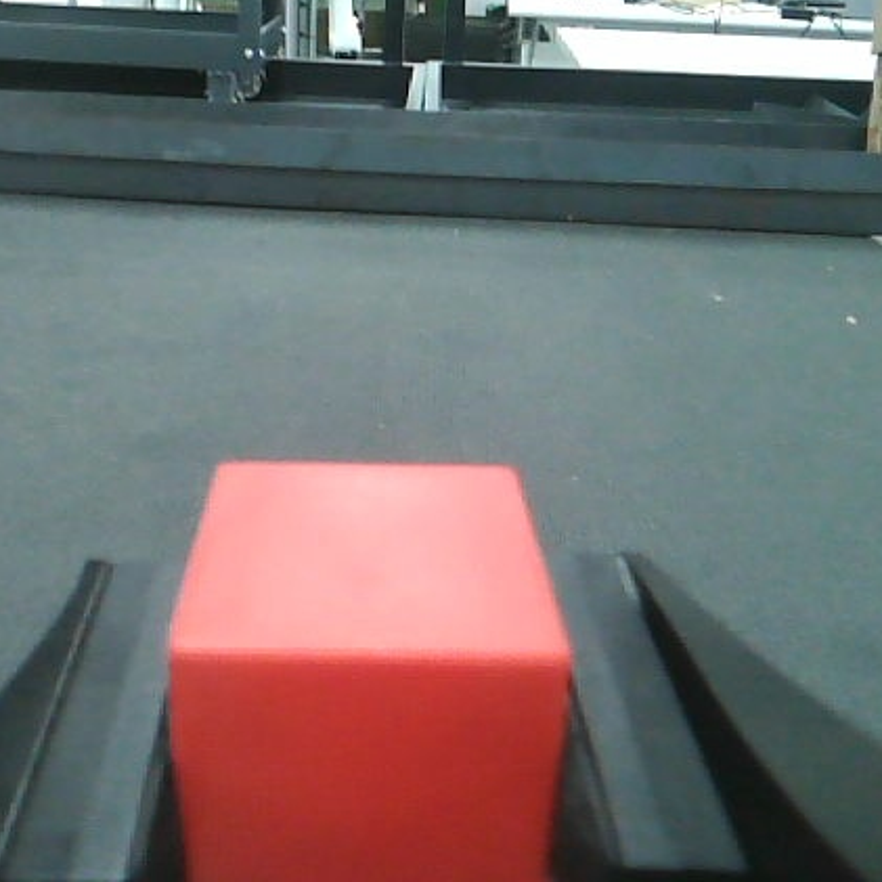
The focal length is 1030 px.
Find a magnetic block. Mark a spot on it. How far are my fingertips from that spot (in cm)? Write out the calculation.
Where the fingertips would meet: at (352, 603), depth ≈ 12.0 cm
Magnetic block: at (373, 650), depth ≈ 8.5 cm
Forward = object depth - fingertip depth = 8.5 - 12.0 = -3.5 cm
Right of the fingertips ≈ 0.2 cm
Down from the fingertips ≈ -0.5 cm
Total distance = sqrt(forward^2 + right^2 + down^2) = sqrt((-3.5)^2 + 0.2^2 + (-0.5)^2) = 3.5 cm
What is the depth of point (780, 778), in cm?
7.6
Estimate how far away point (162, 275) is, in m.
0.822
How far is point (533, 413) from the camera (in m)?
0.628
